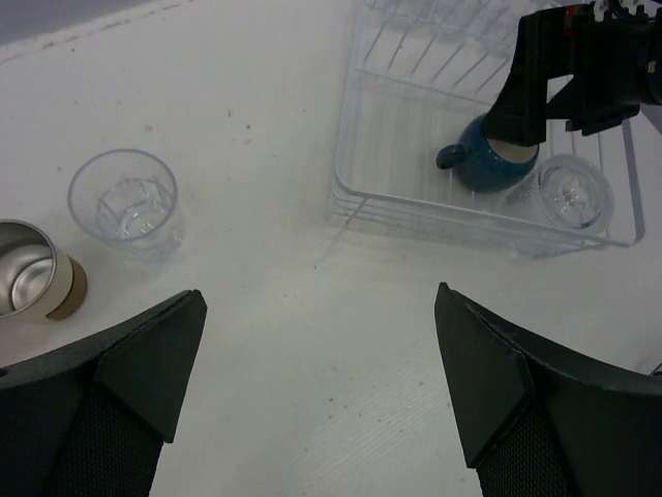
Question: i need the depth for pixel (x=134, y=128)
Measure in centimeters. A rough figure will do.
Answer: roughly 44 centimeters

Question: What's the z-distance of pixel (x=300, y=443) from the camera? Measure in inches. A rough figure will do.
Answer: roughly 15 inches

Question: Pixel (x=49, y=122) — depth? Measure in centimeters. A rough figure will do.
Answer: roughly 42 centimeters

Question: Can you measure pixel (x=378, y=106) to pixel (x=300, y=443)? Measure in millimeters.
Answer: roughly 395 millimeters

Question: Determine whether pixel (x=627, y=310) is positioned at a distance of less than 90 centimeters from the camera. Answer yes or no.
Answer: yes

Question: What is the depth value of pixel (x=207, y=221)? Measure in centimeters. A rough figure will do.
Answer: roughly 42 centimeters

